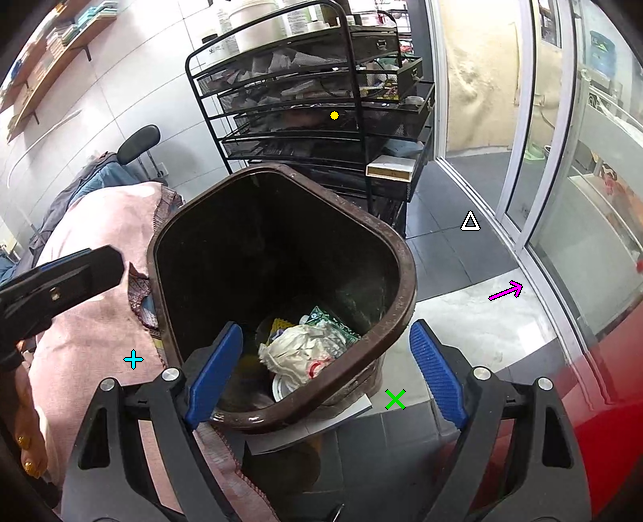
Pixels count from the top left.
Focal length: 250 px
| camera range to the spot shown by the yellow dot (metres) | 0.48 |
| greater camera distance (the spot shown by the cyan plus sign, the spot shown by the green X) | spot shown by the green X |
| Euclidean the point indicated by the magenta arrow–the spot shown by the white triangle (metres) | 0.40 |
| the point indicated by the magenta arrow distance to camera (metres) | 0.75 |
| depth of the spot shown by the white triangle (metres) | 1.01 |
